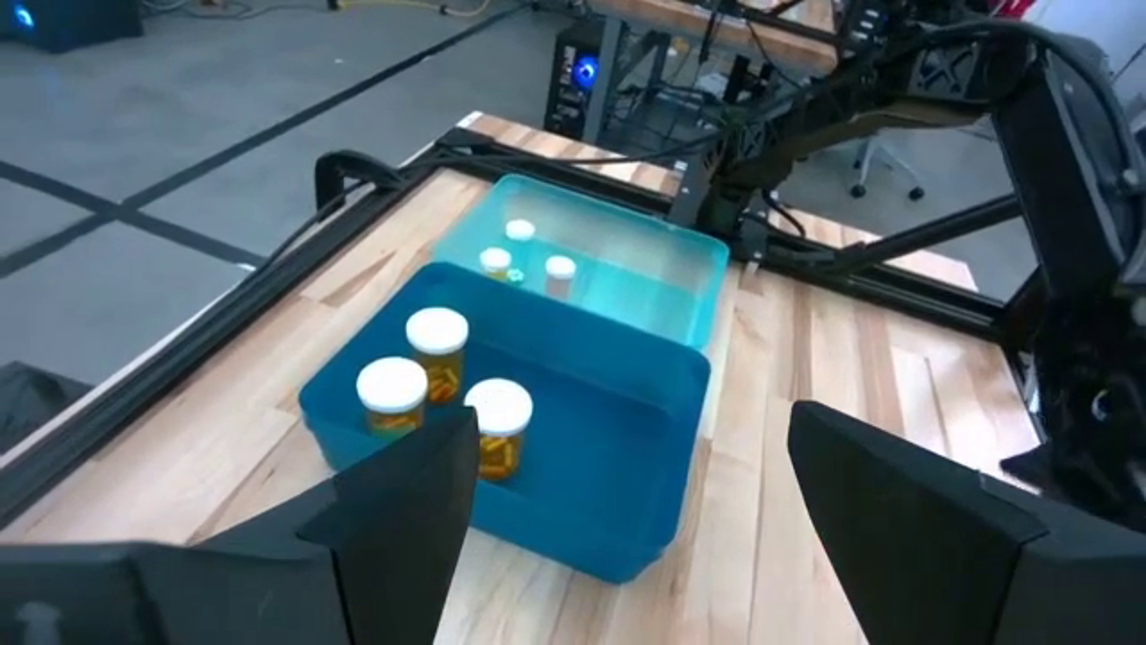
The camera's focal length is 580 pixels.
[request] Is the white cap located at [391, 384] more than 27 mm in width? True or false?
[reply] true
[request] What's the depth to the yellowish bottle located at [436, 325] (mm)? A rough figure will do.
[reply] approximately 441 mm
